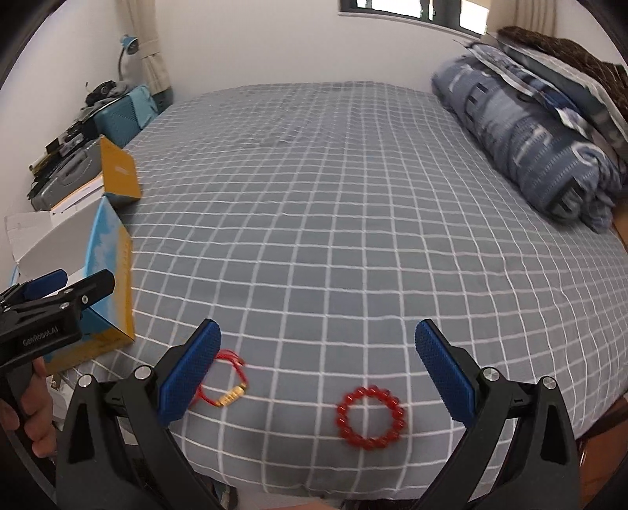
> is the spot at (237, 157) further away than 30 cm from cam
Yes
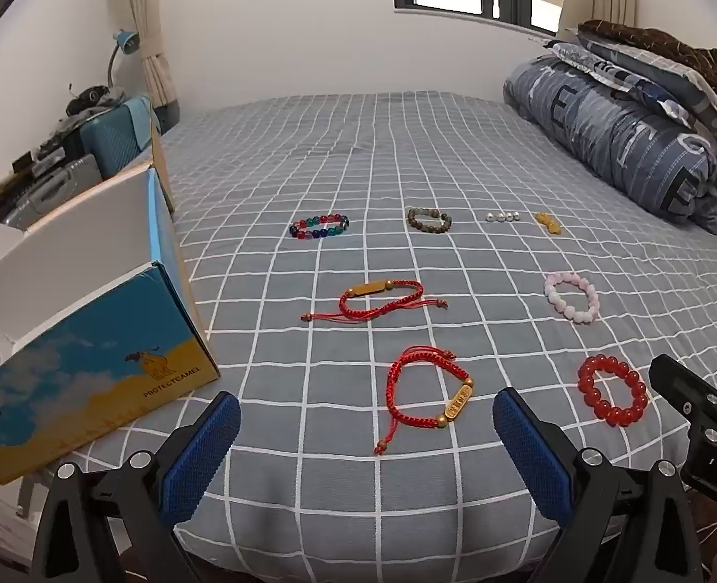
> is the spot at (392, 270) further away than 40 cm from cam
No
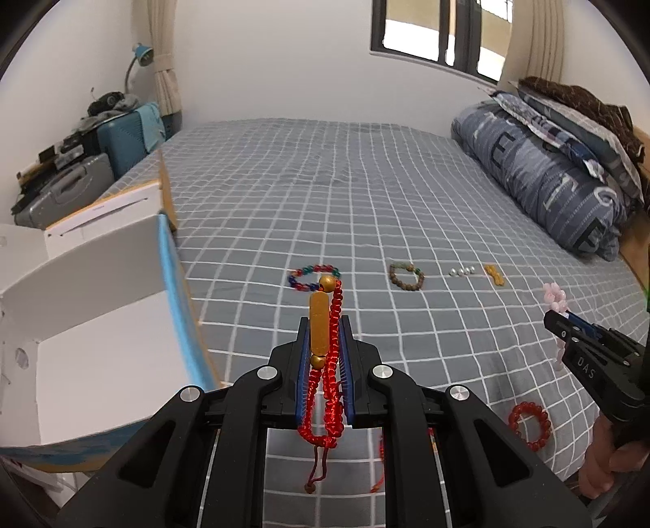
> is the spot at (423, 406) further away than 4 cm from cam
Yes
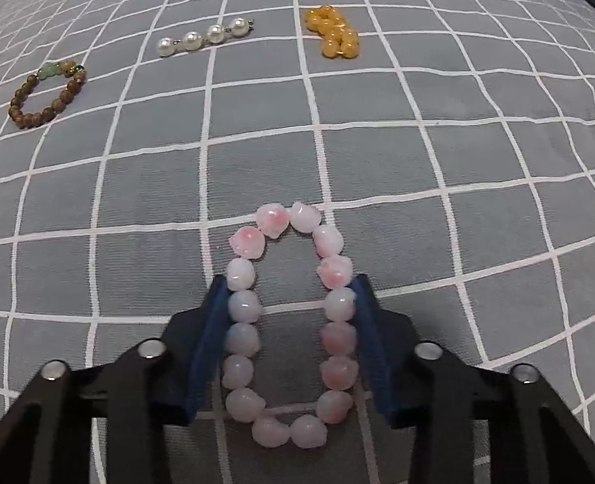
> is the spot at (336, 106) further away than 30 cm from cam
No
